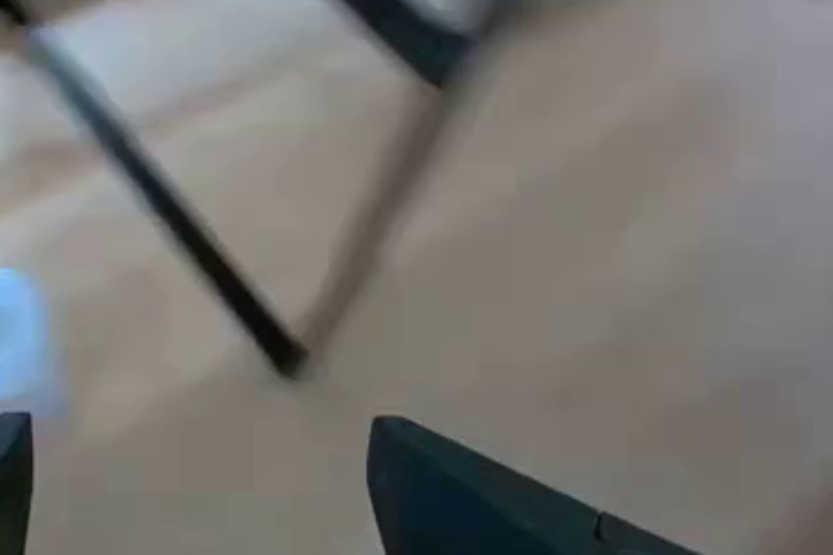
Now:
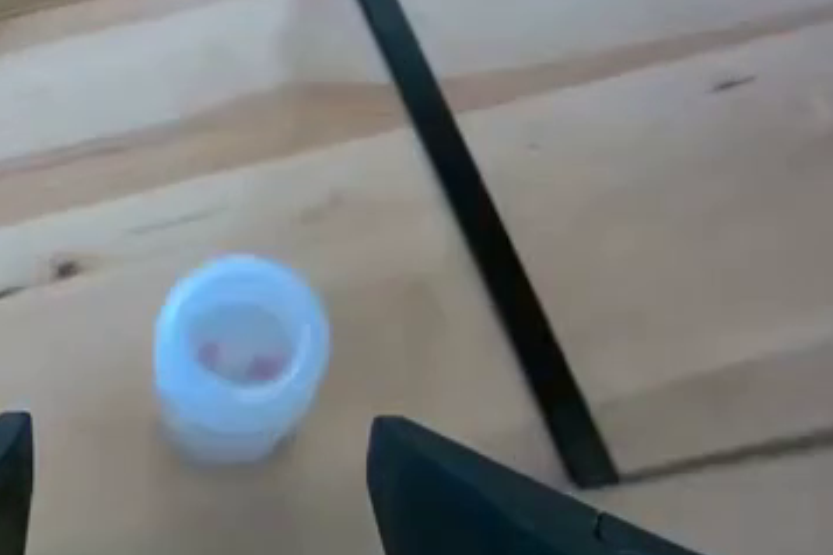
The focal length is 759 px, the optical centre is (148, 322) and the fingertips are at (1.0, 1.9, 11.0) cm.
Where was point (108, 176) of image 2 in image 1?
out of view
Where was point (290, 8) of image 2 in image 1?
[1, 95]
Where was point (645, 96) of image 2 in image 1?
[272, 102]
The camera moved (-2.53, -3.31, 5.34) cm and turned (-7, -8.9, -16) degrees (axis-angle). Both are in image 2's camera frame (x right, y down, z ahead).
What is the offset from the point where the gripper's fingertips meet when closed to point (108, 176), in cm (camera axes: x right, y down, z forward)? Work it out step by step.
Same point in image 1: out of view, so can't triangulate
Estimated depth ≈ 21.9 cm
Right of the camera = (x − centre x) × depth / focal length = (108 − 148) × 21.9 / 759 = -1.2 cm
Down from the camera = (y − centre y) × depth / focal length = (176 − 322) × 21.9 / 759 = -4.2 cm
From the fingertips = (right, down, depth) − fingertips = (-1.2, -4.2, 21.9) − (1.0, 1.9, 11.0) = (-2.2, -6.1, 10.9) cm
Between the fingers? no
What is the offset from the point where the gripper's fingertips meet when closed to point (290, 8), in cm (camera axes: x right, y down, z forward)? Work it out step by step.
Same point in image 1: (1, 95)
Lens distortion: small
Corrected for the turn = (1, 95) rotated by (7, 8.9, 16) degrees = (199, -23)
Disparity in x = 199 − 290 = -91 px
Pixels from centre = 199 − 148 = 51 px
Depth = (focal length × move right − pixels from centre × move ahead) / disparity = (759 × (-2.53) − 51 × 5.34) / (-91) = (-1920.27 − 272.34) / (-91) = -2192.61 / (-91) = 24.1 cm
Right of the camera ≈ 4.6 cm
Down from the camera ≈ -10.1 cm
From the fingertips = (right, down, depth) − fingertips = (4.6, -10.1, 24.1) − (1.0, 1.9, 11.0) = (3.6, -12.0, 13.1) cm
Between the fingers? no
